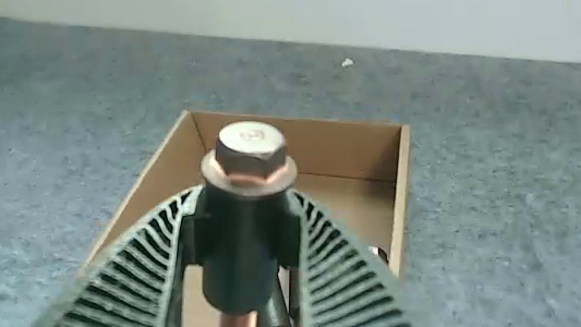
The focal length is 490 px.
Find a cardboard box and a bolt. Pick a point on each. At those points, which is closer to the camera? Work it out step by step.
Cardboard box: pixel (352, 164), depth ≈ 32.6 cm
Bolt: pixel (251, 147), depth ≈ 10.4 cm
Depths: 10.4 < 32.6
Closer to the camera: bolt
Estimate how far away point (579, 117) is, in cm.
35.1
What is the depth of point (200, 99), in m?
0.443
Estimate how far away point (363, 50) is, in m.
0.467
